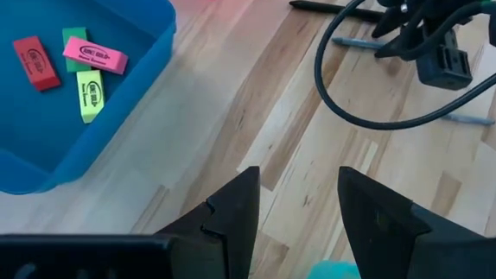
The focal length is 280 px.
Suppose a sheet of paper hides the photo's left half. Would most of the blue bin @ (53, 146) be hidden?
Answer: Yes.
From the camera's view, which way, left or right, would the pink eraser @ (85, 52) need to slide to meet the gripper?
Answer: Right.
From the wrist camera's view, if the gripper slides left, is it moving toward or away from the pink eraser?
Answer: Toward.
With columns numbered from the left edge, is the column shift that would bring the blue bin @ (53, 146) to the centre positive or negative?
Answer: Positive.
